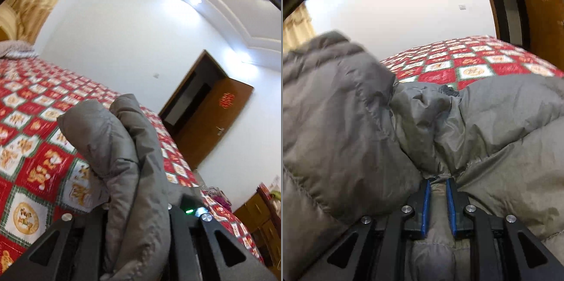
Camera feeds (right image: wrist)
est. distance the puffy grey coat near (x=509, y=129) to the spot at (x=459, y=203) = 72 mm.
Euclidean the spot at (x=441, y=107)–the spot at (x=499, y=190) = 90 mm.
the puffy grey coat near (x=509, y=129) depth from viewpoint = 93 mm.
